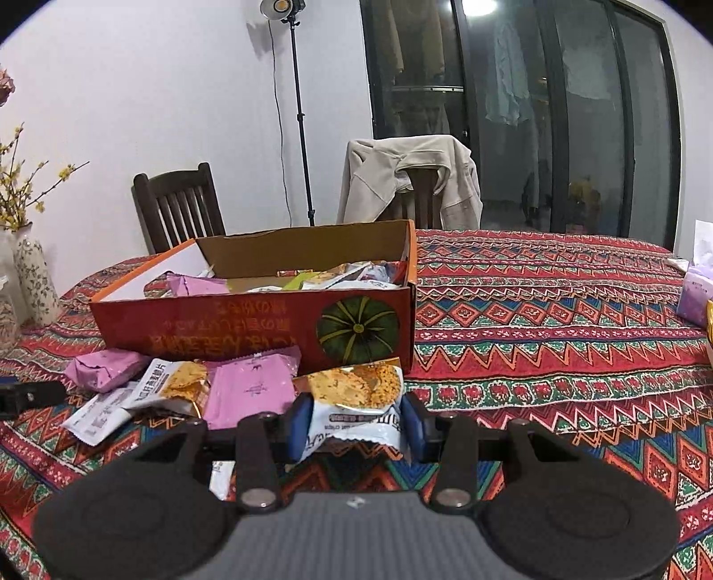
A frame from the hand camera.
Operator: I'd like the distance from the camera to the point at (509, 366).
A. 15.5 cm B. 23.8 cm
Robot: B. 23.8 cm
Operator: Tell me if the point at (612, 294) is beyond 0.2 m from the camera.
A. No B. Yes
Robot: B. Yes
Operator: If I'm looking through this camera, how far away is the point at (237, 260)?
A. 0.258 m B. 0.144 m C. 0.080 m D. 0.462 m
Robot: D. 0.462 m
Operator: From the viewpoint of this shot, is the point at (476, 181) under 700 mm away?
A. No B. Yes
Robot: A. No
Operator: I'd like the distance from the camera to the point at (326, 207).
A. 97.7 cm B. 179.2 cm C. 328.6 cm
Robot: B. 179.2 cm
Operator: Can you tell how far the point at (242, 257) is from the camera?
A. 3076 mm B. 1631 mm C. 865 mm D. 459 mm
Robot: D. 459 mm
